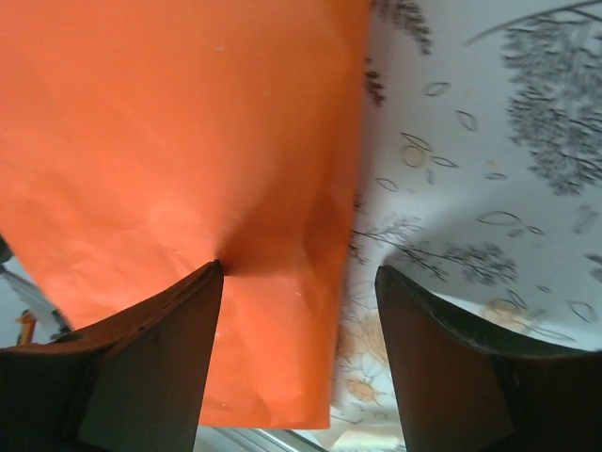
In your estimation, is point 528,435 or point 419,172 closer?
point 528,435

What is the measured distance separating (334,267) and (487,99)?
0.275ft

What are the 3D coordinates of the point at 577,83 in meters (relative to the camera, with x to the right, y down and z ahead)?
(0.063, -0.033, 0.085)

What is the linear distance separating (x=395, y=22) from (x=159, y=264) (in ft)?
0.444

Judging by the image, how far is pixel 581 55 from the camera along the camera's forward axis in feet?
0.268

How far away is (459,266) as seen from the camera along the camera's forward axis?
12.8 centimetres

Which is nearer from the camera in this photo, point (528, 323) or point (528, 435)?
point (528, 435)

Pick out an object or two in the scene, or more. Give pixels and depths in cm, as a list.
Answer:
- paper (141, 122): 13.4 cm

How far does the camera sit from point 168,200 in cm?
14.8

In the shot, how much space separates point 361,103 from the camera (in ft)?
0.381

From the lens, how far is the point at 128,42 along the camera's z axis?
0.392 ft

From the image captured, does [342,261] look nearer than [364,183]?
No

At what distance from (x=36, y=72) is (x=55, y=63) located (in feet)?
0.036

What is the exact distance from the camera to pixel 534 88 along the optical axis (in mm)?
89

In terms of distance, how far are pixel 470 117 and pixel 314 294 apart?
9.1 cm

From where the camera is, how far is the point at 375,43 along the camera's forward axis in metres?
0.104

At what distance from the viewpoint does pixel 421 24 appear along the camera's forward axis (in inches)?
3.76

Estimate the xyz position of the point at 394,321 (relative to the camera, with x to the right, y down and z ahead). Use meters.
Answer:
(0.030, 0.032, 0.120)
